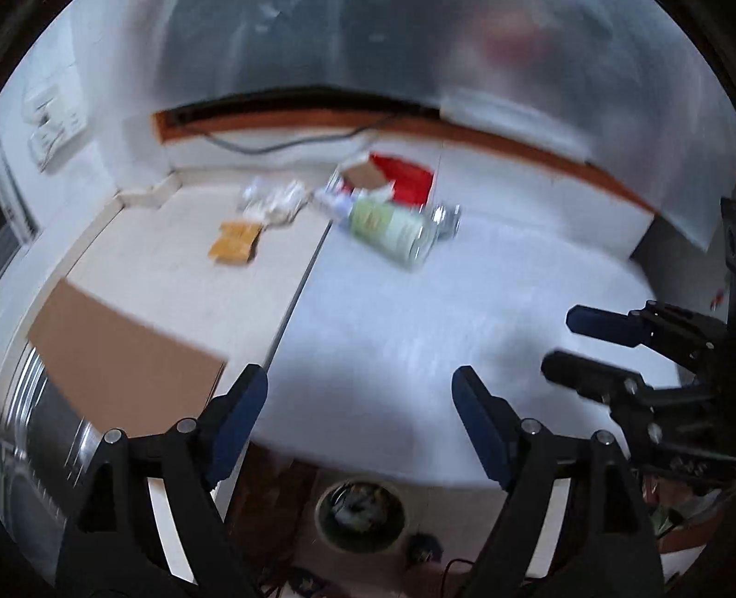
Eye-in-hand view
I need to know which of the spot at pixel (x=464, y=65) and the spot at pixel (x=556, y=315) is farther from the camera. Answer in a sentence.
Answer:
The spot at pixel (x=556, y=315) sits farther back.
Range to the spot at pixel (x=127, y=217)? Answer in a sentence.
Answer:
The depth is 52.3 cm.
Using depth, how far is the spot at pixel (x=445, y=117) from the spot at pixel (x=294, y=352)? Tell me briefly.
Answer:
Around 36.5 cm.
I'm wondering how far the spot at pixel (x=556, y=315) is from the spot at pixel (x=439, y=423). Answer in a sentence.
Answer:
It's about 24.9 cm.
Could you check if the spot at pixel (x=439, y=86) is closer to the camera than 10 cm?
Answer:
no
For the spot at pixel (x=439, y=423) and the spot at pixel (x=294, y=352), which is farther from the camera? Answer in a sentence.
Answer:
The spot at pixel (x=294, y=352) is further away.
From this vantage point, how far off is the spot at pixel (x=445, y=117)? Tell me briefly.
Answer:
Close to 32.6 cm.
